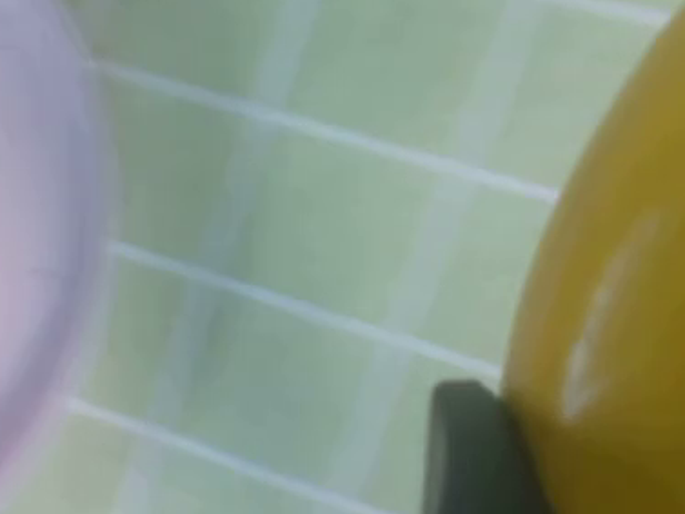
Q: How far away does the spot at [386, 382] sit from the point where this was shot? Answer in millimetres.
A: About 252 millimetres
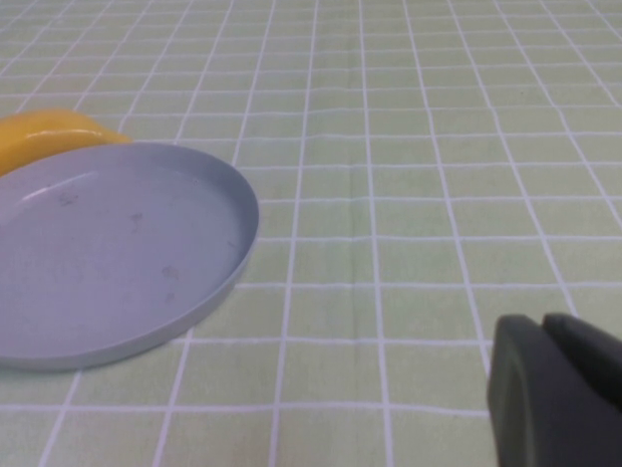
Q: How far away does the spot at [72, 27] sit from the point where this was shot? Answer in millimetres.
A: About 689 millimetres
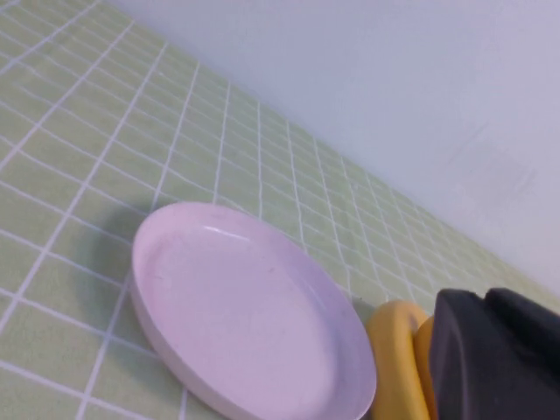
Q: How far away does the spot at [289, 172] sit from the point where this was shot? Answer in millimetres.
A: About 614 millimetres
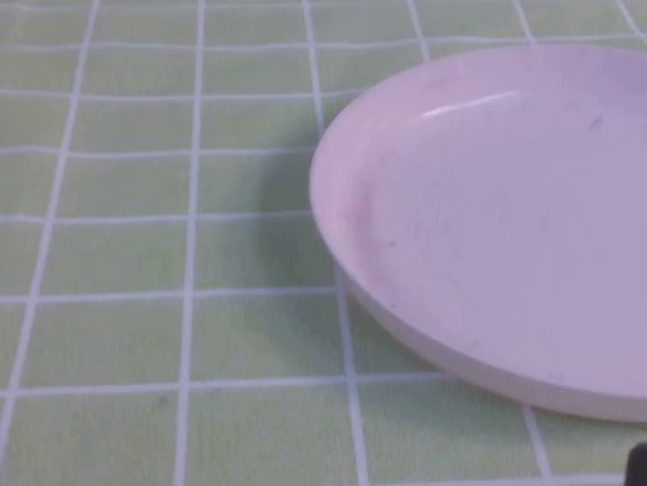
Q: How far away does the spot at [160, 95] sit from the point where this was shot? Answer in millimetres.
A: About 416 millimetres
